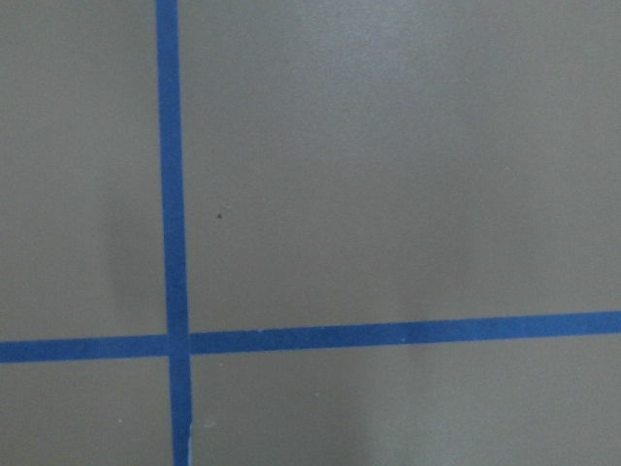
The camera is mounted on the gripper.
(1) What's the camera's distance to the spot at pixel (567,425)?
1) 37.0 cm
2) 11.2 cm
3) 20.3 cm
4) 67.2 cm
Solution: 3) 20.3 cm
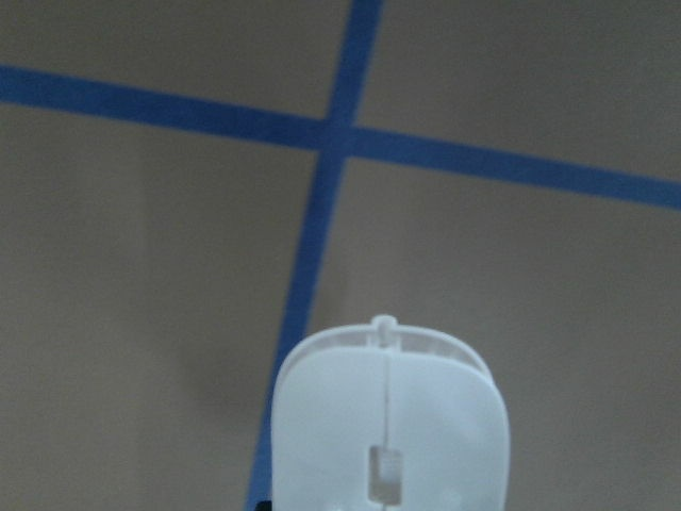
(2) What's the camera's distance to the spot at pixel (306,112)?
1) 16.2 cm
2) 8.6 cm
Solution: 1) 16.2 cm
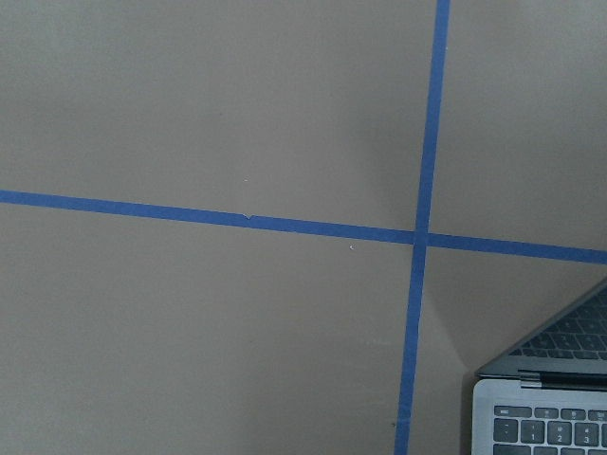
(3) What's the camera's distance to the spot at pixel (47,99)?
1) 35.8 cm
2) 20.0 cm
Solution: 1) 35.8 cm
